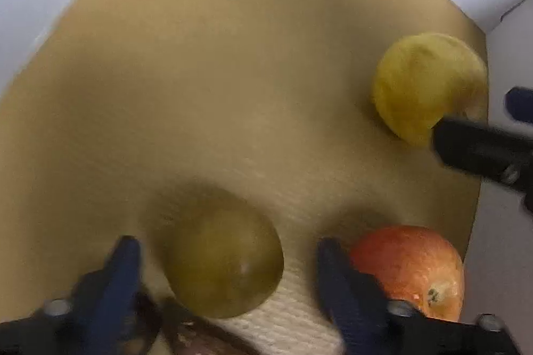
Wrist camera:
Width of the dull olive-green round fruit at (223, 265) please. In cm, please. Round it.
4
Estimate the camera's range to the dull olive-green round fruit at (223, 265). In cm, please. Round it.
11
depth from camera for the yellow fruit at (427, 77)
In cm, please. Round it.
13
